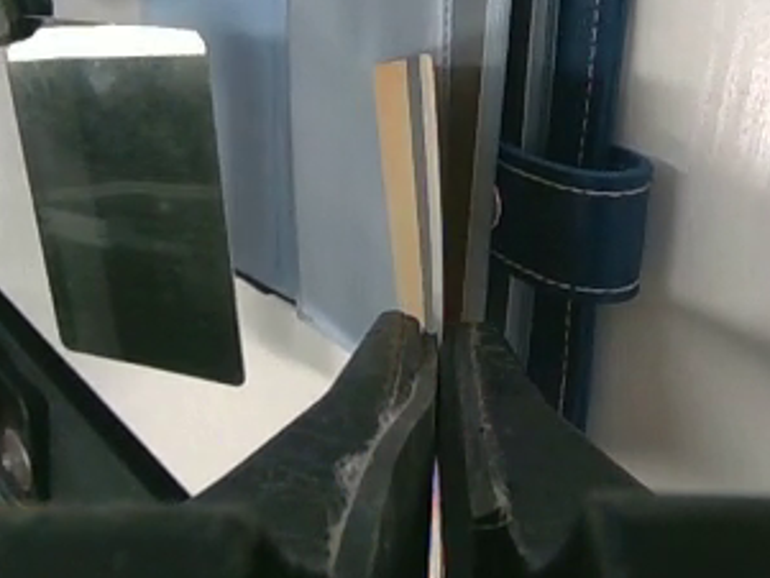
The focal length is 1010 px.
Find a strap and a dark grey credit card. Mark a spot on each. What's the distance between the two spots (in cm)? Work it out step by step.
Strap: pixel (571, 228), depth: about 16.1 cm
Dark grey credit card: pixel (131, 200), depth: about 23.1 cm
Gap across the image: about 9.3 cm
Depth gap = 23.1 - 16.1 = 7.0 cm
Straight-line distance = sqrt(gap across the image^2 + depth gap^2) = sqrt(9.3^2 + 7.0^2) = 11.6 cm
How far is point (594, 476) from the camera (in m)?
0.085
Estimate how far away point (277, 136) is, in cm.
23.4
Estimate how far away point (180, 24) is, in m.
0.259
